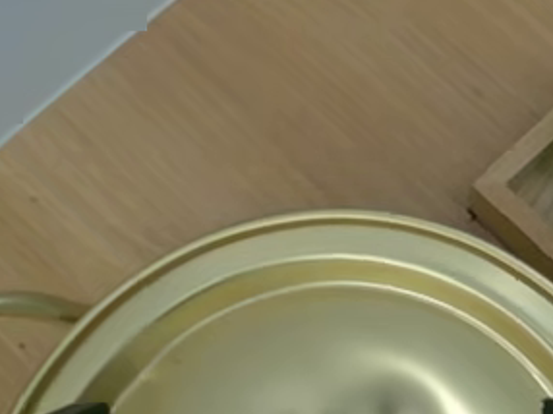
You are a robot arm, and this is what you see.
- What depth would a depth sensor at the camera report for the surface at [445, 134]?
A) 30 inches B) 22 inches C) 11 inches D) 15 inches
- C)
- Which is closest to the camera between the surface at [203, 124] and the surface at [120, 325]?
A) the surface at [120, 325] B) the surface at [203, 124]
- A)
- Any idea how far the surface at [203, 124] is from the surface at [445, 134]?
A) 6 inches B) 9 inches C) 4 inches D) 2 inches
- C)
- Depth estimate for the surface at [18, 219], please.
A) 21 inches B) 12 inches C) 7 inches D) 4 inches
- B)
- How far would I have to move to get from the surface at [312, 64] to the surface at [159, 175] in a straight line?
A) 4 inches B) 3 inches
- B)
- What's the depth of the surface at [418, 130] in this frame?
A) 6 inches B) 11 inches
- B)
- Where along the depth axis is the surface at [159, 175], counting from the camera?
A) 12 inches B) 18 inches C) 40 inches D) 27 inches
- A)
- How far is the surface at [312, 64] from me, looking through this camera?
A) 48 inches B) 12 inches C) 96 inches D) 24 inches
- B)
